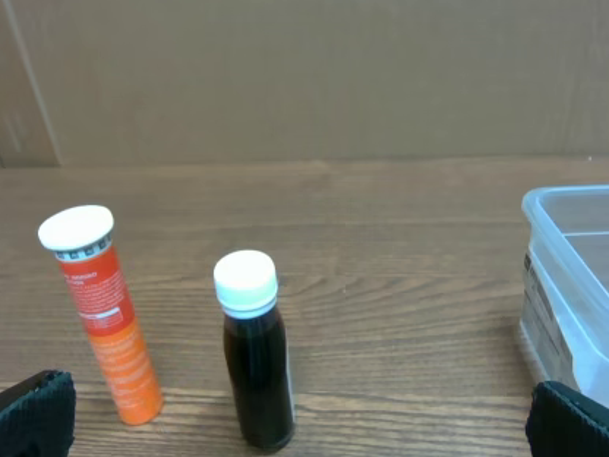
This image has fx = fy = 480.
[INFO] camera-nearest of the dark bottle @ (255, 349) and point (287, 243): dark bottle @ (255, 349)
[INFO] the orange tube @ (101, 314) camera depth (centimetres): 24.1
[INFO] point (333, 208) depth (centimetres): 50.8
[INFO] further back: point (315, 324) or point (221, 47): point (221, 47)
